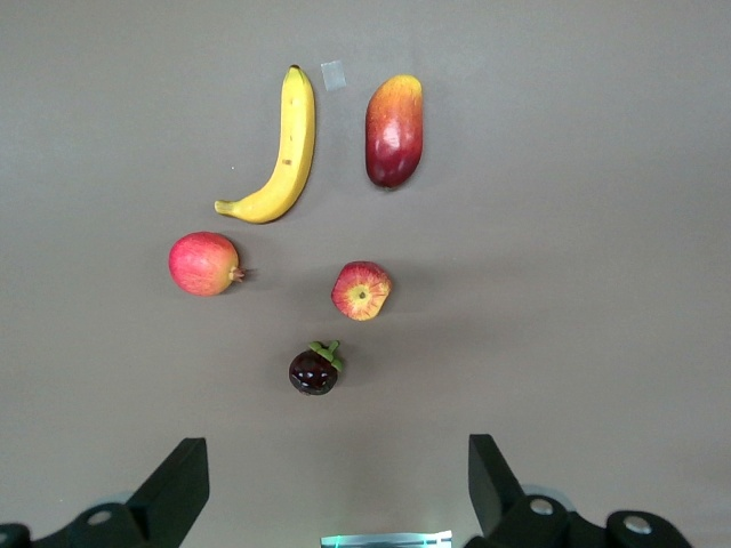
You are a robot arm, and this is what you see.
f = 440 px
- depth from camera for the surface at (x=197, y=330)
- 590 mm
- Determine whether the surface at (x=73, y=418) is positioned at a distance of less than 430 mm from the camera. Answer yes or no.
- no
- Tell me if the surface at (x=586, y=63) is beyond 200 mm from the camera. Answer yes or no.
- yes
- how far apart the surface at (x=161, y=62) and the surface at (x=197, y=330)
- 332 mm
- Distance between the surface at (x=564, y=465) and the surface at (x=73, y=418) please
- 701 mm
